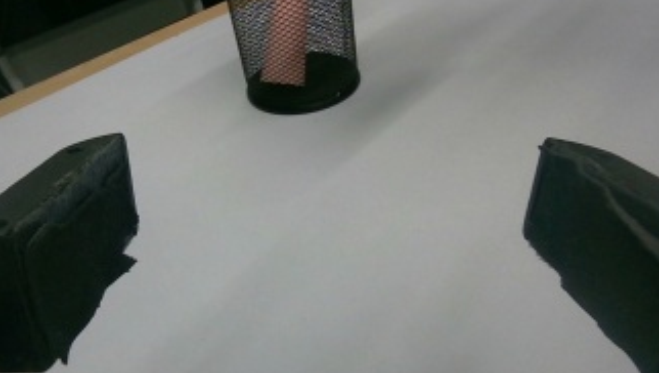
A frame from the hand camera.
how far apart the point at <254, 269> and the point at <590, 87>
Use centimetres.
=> ~23.5 cm
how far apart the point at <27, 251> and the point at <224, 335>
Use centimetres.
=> ~12.3 cm
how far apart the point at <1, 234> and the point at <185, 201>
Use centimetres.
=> ~18.5 cm
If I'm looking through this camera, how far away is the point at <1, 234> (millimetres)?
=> ~59 mm
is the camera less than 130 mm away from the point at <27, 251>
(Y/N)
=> Y
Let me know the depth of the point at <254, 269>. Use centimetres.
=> ~20.0 cm
